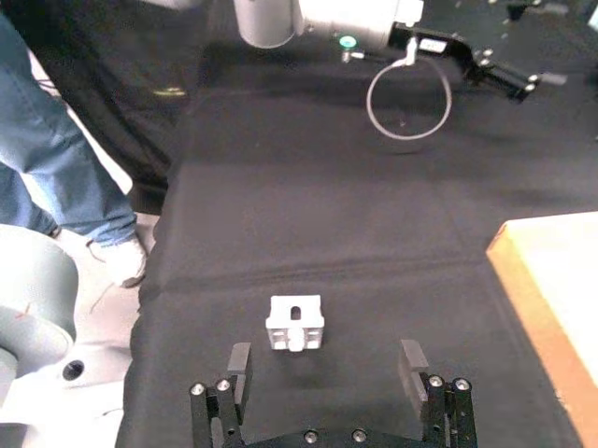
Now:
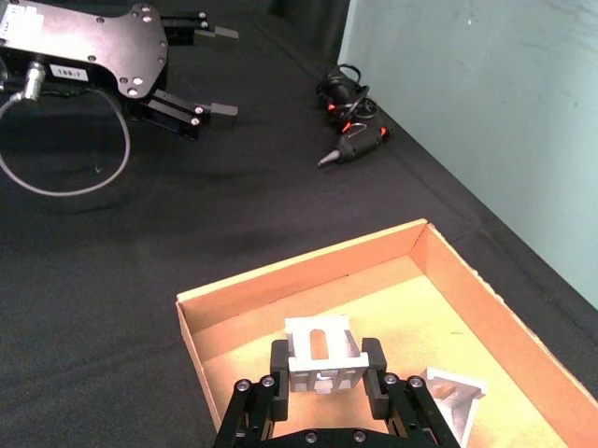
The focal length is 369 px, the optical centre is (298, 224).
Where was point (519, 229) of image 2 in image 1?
out of view
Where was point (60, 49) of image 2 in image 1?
[434, 26]
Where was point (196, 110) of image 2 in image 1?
[531, 78]
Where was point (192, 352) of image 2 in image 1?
[502, 268]
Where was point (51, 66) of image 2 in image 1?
[422, 40]
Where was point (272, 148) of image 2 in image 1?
[545, 119]
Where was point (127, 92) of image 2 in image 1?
[480, 62]
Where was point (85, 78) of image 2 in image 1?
[440, 50]
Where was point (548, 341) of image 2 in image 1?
out of view
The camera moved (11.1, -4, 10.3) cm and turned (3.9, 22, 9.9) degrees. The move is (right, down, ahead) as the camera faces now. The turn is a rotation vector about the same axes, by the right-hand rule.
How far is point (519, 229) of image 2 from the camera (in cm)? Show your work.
Match in image 1: out of view, so can't triangulate
Depth by eye ≈ 65.9 cm
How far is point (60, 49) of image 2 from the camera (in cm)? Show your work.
Match in image 1: (434, 26)
Lens distortion: small
With the camera's turn undone = (434, 26) rotated by (-3.9, -22, -9.9) degrees = (255, 58)
Disparity in x = 255 − 60 = 195 px
Pixels from centre = 255 − 298 = -43 px
Depth = (focal length × move right − pixels from centre × move ahead) ÷ disparity = (369 × 11.1 − (-43) × 10.3) ÷ 195 = (4095.9 − (-442.9)) ÷ 195 = 4538.8 ÷ 195 = 23.3 cm
